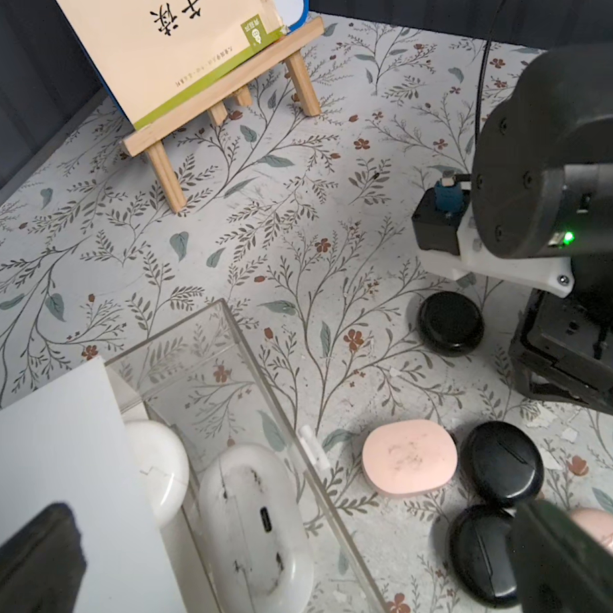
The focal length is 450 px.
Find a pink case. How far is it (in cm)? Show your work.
Location: (410, 451)
Edge pixels: (362, 465), (456, 450)
Apparent size = √((456 − 362)² + (465 − 450)²) = 95 px
Real size ≈ 5.8 cm
Distance = focal length × real size / apparent size = 450 × 5.8 / 95 = 27.5 cm
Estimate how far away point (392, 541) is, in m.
0.277
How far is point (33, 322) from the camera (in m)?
0.386
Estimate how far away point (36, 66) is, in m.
0.504
